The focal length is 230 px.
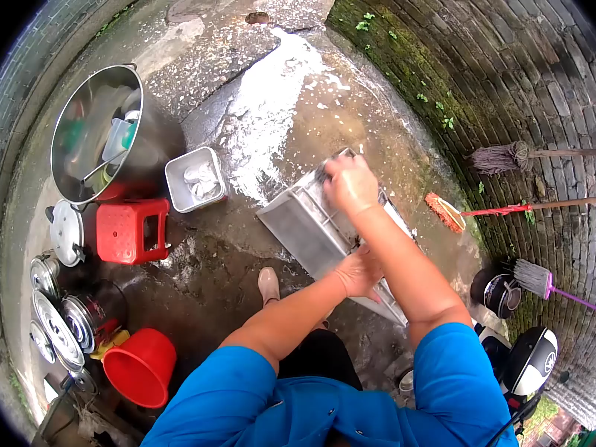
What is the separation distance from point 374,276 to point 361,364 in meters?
1.123

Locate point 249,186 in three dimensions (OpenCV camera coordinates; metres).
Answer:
(-0.231, -0.177, 1.072)

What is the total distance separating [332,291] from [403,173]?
1.031 m

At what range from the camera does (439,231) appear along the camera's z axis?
1.244 m

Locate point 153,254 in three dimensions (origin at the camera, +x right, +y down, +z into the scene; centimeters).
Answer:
(-67.6, 13.5, 91.2)

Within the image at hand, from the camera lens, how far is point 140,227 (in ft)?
2.534

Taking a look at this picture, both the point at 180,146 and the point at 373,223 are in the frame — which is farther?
the point at 180,146

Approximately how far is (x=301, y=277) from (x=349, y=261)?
73.4 cm

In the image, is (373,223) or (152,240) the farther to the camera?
(152,240)

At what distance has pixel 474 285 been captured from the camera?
4.316 ft

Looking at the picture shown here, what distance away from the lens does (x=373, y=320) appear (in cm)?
121.9

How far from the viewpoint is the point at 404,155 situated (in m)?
1.169

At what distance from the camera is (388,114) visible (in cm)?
112.7

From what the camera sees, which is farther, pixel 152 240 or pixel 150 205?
pixel 152 240

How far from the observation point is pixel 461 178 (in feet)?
3.686

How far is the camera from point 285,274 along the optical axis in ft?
3.707

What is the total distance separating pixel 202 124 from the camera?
1009 millimetres

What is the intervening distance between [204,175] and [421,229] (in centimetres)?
119.6

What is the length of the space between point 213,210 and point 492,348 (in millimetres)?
1750

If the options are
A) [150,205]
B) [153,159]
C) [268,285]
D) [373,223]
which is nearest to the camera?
[373,223]

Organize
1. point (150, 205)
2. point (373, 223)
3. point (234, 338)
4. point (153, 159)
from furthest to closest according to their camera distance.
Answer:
point (150, 205)
point (153, 159)
point (373, 223)
point (234, 338)

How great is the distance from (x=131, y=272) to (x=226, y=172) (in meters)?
0.778

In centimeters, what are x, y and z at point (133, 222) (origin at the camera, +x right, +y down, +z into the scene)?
(-65.6, -1.2, 74.2)
